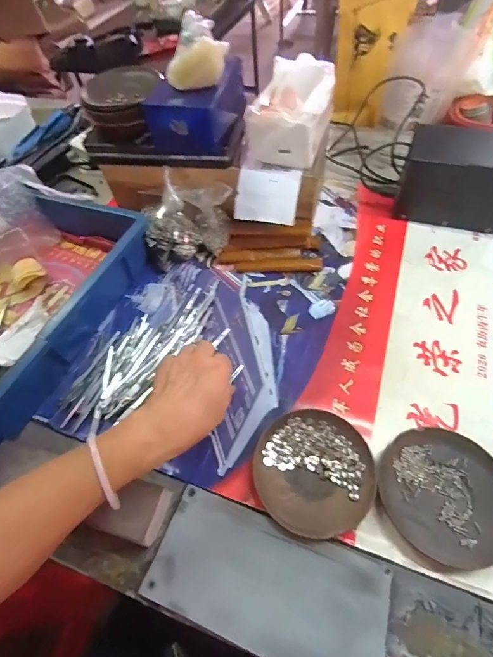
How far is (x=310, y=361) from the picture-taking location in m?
0.429

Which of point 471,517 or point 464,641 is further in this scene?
point 471,517

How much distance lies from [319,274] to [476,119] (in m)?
0.508

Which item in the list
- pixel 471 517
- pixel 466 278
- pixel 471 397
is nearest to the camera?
pixel 471 517

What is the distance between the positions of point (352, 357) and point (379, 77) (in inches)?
22.42

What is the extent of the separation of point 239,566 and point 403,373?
0.871 ft

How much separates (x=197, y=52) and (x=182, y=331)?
1.067 ft

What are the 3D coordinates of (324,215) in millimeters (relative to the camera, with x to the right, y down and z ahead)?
(127, -184, 569)

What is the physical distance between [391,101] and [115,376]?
0.678 m

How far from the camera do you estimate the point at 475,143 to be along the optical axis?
0.476 metres

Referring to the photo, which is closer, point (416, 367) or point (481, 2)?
point (416, 367)

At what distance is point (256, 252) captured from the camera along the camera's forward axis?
52.5 cm

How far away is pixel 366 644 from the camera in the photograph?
0.272 m

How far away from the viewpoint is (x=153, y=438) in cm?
29.4

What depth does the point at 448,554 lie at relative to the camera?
301mm

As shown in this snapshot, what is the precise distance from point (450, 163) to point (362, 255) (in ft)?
0.549

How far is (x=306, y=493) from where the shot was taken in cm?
33.8

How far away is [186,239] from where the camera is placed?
0.523 meters

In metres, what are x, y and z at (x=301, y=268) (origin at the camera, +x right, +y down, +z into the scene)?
(0.080, -0.088, 0.512)

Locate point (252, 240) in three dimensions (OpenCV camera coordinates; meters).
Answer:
(0.009, -0.131, 0.524)

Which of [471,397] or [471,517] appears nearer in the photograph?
[471,517]

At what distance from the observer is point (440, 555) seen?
0.985ft

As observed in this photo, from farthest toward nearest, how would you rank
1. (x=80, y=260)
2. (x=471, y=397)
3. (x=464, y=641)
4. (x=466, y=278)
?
(x=80, y=260), (x=466, y=278), (x=471, y=397), (x=464, y=641)
